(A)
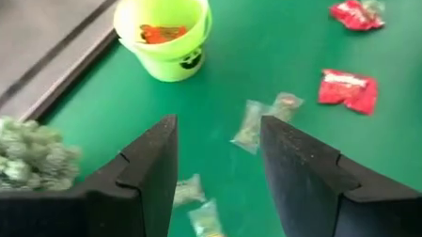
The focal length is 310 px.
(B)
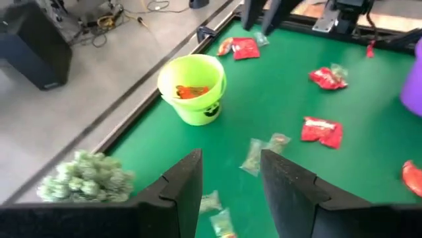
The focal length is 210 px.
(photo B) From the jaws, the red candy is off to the right as seen in the photo.
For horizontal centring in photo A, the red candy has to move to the left.
